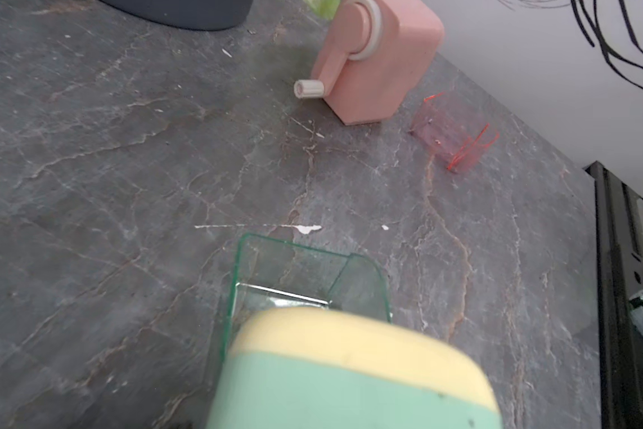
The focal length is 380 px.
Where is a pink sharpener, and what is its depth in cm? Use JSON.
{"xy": [385, 36], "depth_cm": 24.0}
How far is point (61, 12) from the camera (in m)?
0.219
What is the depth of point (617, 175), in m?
0.509
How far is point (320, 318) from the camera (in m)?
0.074
